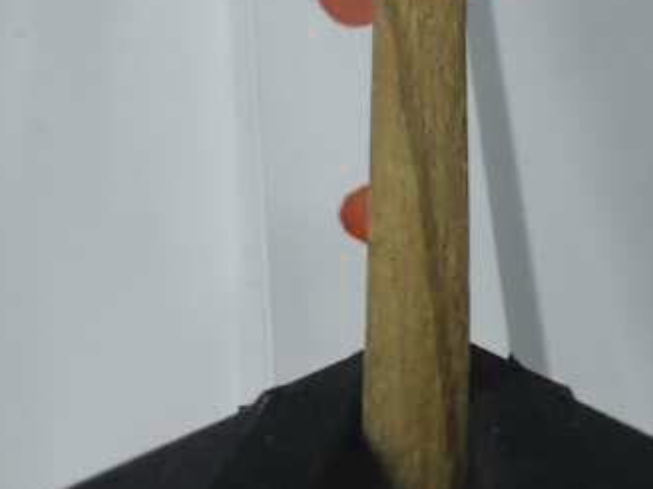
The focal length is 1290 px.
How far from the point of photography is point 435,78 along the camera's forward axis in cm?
12.9

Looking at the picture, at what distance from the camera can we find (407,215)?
0.13 metres

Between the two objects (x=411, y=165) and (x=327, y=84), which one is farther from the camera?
(x=327, y=84)

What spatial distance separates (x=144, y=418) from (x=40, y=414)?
23 mm

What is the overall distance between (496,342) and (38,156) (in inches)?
4.82

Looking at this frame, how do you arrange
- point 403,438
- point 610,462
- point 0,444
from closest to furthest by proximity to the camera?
point 610,462 → point 403,438 → point 0,444

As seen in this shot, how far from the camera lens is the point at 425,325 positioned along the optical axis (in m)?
0.12

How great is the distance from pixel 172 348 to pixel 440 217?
0.622 ft

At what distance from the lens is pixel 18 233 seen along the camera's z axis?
318 millimetres

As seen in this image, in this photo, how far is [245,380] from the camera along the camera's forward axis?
30.5cm

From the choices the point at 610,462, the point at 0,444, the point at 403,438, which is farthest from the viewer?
the point at 0,444

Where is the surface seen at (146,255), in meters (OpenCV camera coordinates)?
(-0.043, 0.003, 0.318)

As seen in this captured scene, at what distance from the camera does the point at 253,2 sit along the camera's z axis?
329mm

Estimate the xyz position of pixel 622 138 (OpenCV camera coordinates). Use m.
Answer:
(0.079, -0.029, 0.343)

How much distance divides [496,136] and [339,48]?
4.8cm

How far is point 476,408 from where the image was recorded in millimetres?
119

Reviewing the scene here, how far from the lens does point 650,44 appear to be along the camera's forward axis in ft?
1.17

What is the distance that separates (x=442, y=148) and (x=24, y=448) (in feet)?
0.63

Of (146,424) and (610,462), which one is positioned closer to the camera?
(610,462)

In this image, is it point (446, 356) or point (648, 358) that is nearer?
point (446, 356)

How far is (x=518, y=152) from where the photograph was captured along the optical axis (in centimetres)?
33.8

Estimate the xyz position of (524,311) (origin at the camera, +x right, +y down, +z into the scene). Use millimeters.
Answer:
(49, 16, 317)

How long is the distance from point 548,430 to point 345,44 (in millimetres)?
228
